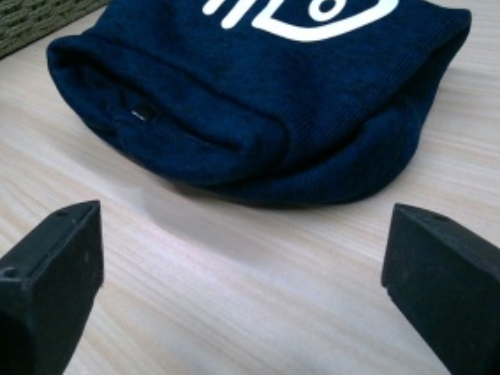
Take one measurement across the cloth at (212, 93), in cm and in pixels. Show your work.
Actual size ≈ 20.0 cm
Endpoints: (60, 93), (435, 93)
Apparent size = 435 − 60 = 375 px
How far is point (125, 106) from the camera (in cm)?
20.8
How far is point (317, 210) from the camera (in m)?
0.172
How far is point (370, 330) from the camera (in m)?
0.131
